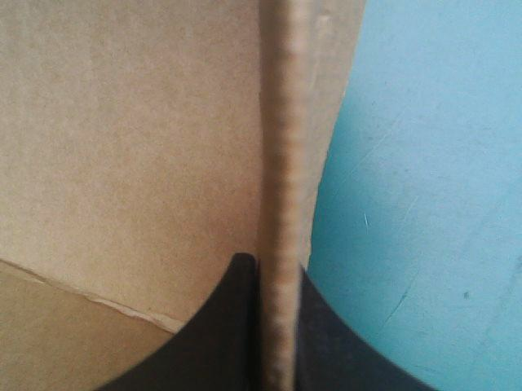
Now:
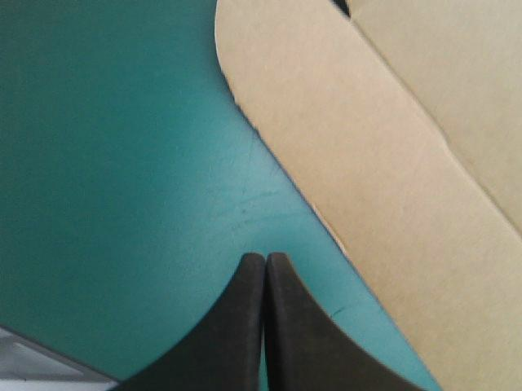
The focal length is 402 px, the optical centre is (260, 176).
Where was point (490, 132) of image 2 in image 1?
out of view
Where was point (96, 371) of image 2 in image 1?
out of view
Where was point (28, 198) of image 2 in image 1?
out of view
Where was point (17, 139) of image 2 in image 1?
out of view
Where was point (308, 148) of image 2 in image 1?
out of view
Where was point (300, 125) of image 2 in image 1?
out of view
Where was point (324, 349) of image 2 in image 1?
on the gripper
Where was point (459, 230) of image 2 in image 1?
out of view
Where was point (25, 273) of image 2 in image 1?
out of view
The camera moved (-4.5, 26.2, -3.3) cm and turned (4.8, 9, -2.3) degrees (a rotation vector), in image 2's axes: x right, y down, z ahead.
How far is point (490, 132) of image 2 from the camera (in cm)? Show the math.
Same point in image 1: out of view, so can't triangulate
Estimated depth ≈ 28.6 cm
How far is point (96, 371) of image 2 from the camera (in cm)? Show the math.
Same point in image 1: out of view, so can't triangulate
Estimated depth ≈ 28.1 cm
